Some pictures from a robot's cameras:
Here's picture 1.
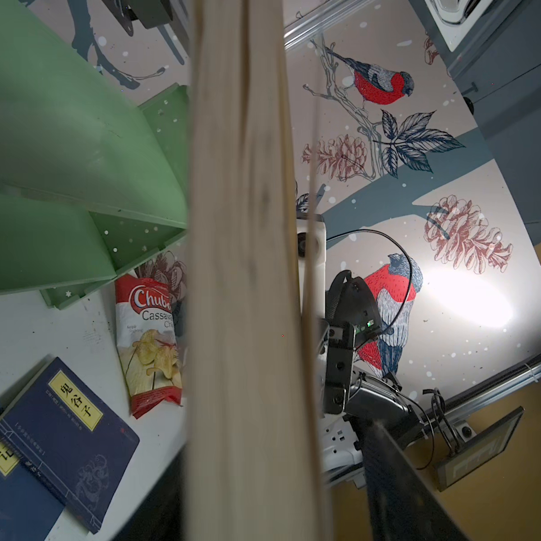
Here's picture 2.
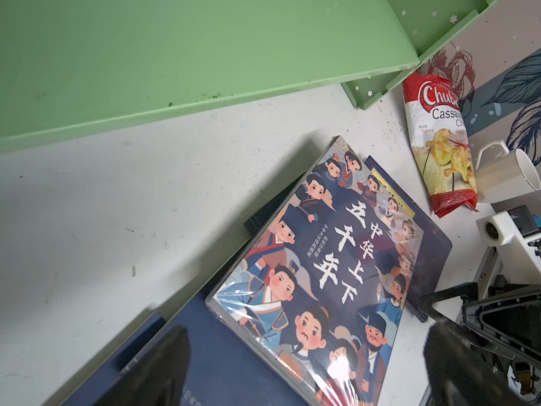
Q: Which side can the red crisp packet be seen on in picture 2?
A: right
